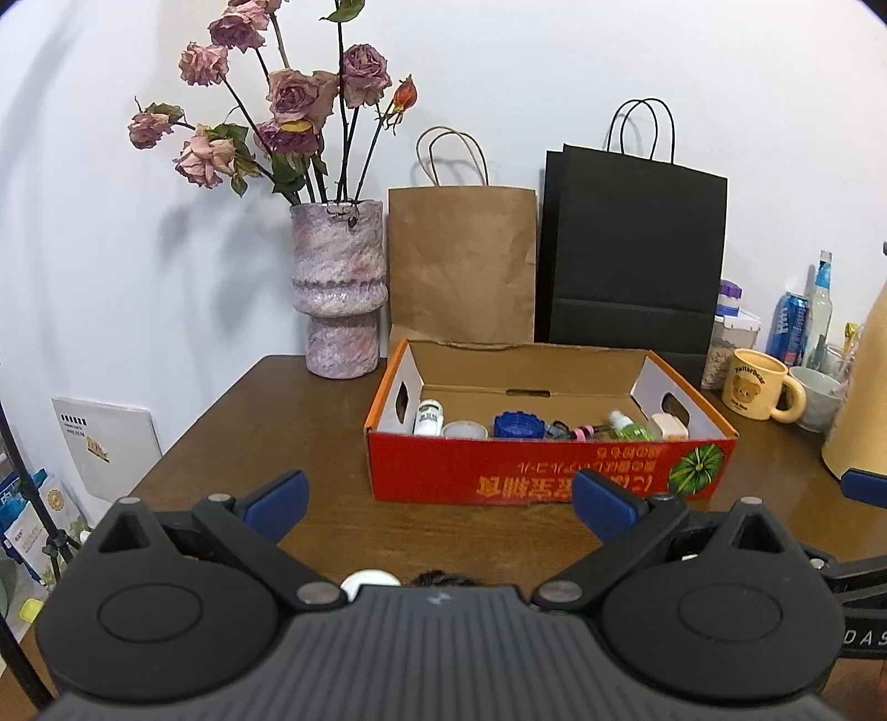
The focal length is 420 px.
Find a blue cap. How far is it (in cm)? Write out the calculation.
Pixel: (519, 425)
Edge pixels: (493, 424), (544, 425)
Size in pixels = sqrt((544 - 493)^2 + (425 - 424)^2) = 51 px
Actual size: about 5.4 cm
Depth = focal length * actual size / size in pixels = 420 * 5.4 / 51 = 44.5 cm
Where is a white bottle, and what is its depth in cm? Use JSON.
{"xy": [428, 417], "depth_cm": 42.1}
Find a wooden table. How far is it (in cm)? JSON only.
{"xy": [266, 422], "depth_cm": 45.7}
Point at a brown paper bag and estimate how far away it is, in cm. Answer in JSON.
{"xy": [463, 261], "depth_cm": 55.1}
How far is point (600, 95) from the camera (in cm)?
49.9
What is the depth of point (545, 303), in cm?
55.0
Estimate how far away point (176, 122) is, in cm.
41.0
